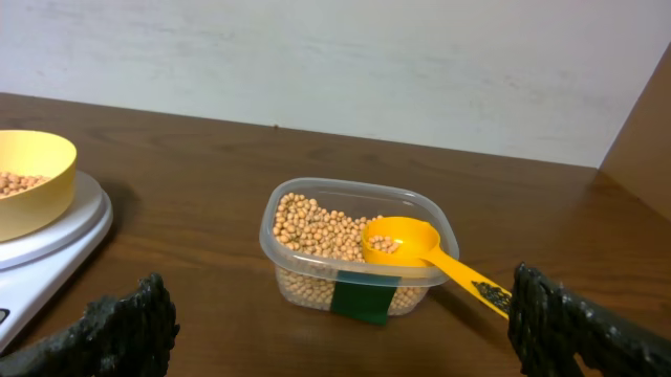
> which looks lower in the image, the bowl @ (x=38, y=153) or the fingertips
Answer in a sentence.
In the image, the fingertips appear lower than the bowl @ (x=38, y=153).
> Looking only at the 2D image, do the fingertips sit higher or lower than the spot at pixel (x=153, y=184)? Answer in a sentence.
In the 2D image, the fingertips appear lower than the spot at pixel (x=153, y=184).
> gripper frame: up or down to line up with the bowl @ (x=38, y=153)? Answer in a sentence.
To aim directly at the bowl @ (x=38, y=153), the end effector must shift, in its own frame, down.
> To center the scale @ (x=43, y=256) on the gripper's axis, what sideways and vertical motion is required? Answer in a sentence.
The sideways and vertical offset from the gripper's axis to the scale @ (x=43, y=256) is 229 mm left and 89 mm down.
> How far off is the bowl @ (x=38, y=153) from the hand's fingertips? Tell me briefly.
Distance from the fingertips to the bowl @ (x=38, y=153): 347 mm.
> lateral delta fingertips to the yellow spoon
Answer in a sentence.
The left-right offset of the yellow spoon with respect to the end effector is 68 mm right.
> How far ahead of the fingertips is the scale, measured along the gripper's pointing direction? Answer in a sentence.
In the pointing direction, the distance still to close between the jaws and the scale is 145 mm.
